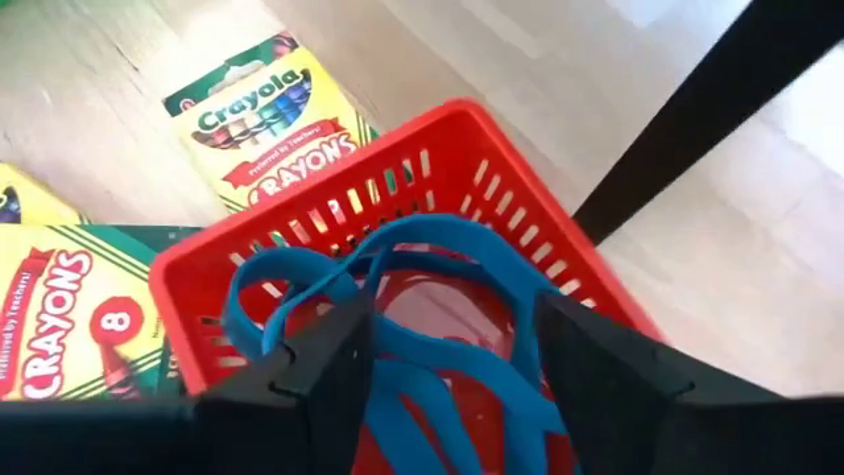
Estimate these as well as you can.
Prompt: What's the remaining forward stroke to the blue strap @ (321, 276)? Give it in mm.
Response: 39 millimetres

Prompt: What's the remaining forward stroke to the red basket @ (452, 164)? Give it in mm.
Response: 64 millimetres

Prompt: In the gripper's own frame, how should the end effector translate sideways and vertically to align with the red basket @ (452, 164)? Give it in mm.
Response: Right by 2 millimetres; up by 24 millimetres

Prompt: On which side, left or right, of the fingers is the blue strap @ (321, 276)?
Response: Left

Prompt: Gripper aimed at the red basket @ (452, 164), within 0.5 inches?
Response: No

